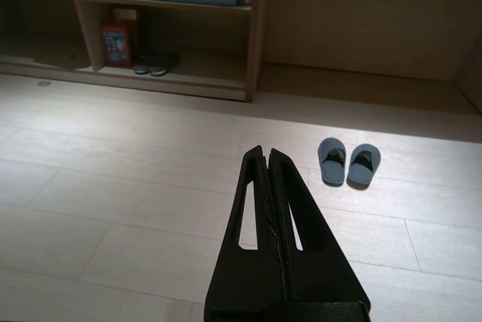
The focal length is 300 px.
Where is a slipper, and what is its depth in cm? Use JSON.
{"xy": [331, 147], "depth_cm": 118.0}
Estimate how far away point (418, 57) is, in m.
1.739
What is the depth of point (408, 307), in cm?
76.0
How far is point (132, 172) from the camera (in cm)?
109.4
